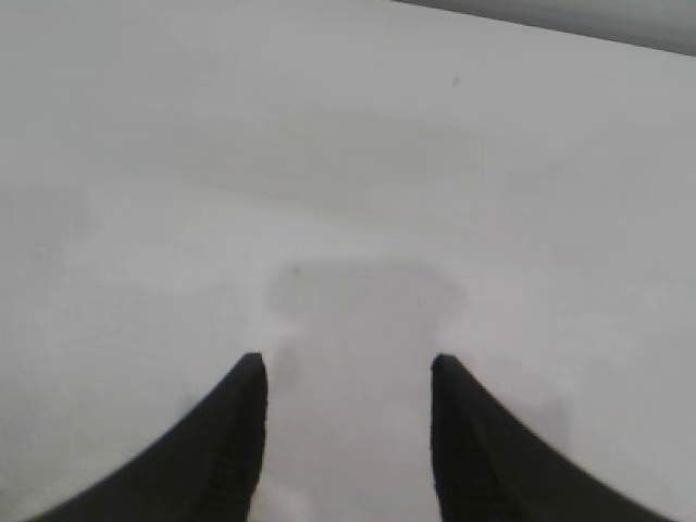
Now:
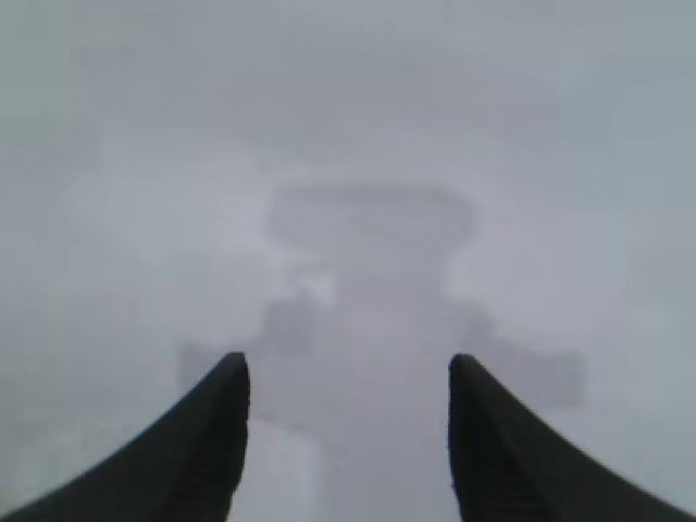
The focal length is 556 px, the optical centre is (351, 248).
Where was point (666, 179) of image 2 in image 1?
out of view
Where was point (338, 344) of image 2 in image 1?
[398, 438]
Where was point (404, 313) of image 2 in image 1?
hidden
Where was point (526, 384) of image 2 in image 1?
hidden
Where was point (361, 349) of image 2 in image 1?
[420, 445]
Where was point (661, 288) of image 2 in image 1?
out of view
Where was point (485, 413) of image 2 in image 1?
on the gripper
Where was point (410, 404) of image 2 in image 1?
hidden
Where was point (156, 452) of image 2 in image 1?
on the gripper
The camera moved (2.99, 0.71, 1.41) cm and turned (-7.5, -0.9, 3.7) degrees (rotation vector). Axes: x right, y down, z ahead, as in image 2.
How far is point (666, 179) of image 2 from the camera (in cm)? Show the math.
In image 1: out of view, so can't triangulate
Depth ≈ 20.0 cm
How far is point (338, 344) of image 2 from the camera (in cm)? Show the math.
In image 1: (398, 438)
Lens distortion: small
With the camera's turn undone = (398, 438) rotated by (7.5, 0.9, -3.7) degrees = (415, 357)
Shift in x = 415 − 338 = 77 px
Pixels from centre = 415 − 351 = 64 px
Depth = (focal length × move right − pixels from centre × move ahead) ÷ shift = (556 × 2.99 − 64 × 1.41) ÷ 77 = (1662.44 − 90.24) ÷ 77 = 1572.2 ÷ 77 = 20.4 cm
